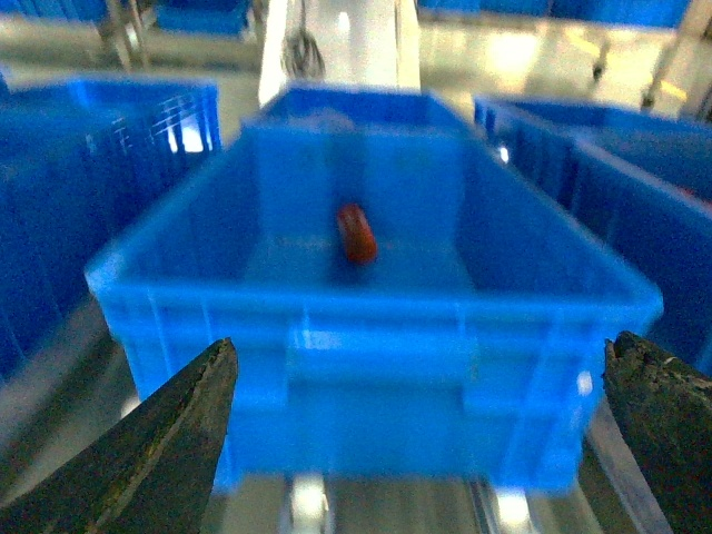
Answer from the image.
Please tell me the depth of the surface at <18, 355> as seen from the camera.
15.8 inches.
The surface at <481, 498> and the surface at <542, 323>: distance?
6.3 inches.
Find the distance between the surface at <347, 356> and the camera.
9.3 inches.
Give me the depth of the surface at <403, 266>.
24.1 inches.
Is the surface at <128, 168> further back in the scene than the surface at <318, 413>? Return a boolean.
True
